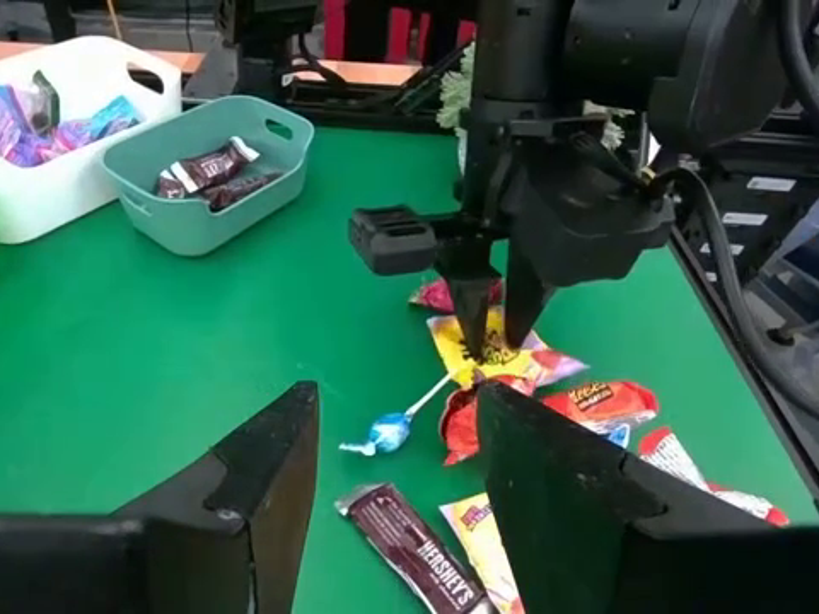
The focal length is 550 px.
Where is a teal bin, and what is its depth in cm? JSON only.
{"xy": [178, 222], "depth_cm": 38.4}
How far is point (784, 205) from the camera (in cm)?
58.3
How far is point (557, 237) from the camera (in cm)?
24.6
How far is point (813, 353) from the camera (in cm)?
102.4
